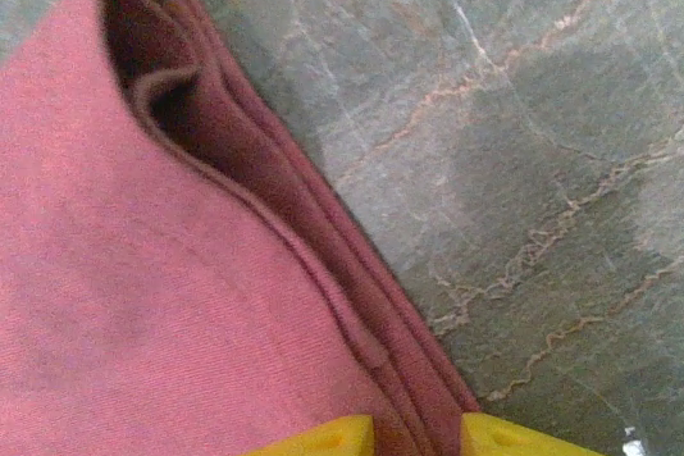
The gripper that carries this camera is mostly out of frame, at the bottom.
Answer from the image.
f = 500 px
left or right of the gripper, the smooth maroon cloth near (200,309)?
left

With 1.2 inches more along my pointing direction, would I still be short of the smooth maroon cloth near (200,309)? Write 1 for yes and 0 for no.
0

